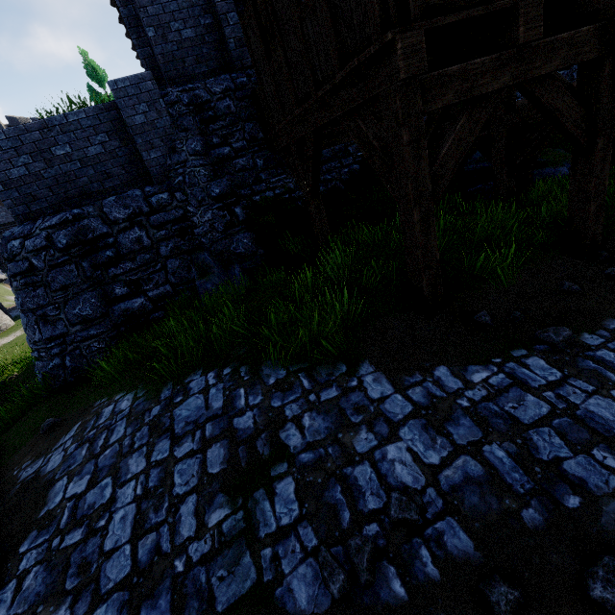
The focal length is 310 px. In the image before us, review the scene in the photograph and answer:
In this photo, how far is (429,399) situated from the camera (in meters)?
2.99

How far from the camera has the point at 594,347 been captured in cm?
324

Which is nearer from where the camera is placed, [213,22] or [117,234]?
[117,234]

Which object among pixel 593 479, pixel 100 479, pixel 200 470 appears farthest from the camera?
pixel 100 479

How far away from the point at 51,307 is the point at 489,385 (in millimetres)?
8631

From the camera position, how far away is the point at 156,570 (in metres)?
2.47

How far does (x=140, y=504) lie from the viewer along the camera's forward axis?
2.95 m

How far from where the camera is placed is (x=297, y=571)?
2.19 metres

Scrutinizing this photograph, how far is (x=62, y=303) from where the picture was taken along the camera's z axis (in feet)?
23.2

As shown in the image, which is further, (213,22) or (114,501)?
(213,22)

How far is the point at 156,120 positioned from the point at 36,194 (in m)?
3.37

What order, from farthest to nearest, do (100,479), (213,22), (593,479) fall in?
(213,22) > (100,479) > (593,479)

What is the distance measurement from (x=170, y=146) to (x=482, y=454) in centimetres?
876

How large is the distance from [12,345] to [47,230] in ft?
69.7

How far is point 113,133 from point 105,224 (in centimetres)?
222

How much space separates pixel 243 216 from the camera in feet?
27.7

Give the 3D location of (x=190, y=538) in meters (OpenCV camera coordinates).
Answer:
(-0.98, 1.93, 2.57)

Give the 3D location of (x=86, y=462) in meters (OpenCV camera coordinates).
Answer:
(-2.66, 1.87, 3.70)

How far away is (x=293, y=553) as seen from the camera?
2281 mm

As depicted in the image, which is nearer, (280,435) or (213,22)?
(280,435)

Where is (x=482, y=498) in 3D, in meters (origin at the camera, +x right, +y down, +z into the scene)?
(1.27, 1.38, 2.23)

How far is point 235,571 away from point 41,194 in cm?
905

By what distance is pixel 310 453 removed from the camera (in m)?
2.82
